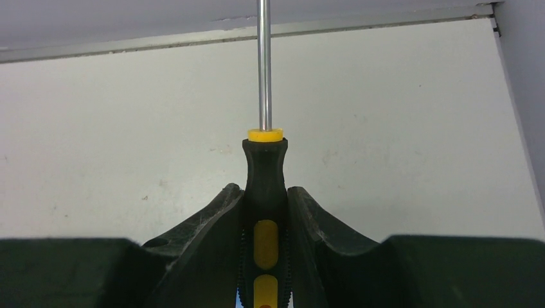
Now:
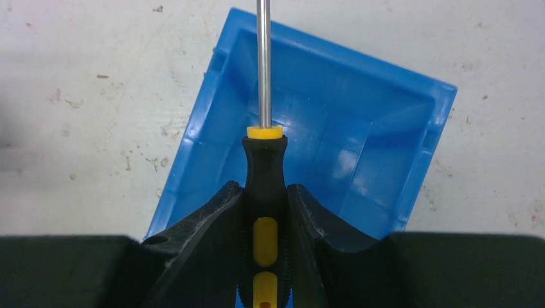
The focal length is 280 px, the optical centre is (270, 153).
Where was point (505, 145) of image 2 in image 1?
hidden
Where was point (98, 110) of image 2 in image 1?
hidden
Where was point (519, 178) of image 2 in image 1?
hidden
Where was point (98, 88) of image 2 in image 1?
hidden
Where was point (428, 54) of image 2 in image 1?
hidden
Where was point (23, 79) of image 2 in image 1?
hidden
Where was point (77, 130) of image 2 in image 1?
hidden
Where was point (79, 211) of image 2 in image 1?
out of view
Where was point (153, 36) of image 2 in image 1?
[143, 215]
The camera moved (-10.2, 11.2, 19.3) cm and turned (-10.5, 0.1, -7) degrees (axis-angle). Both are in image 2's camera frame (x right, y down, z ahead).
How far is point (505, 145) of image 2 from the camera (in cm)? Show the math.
In image 1: hidden, so can't triangulate
Estimated depth ~ 27.8 cm
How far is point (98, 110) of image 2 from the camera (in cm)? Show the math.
In image 1: hidden, so can't triangulate
Estimated depth ~ 28.9 cm
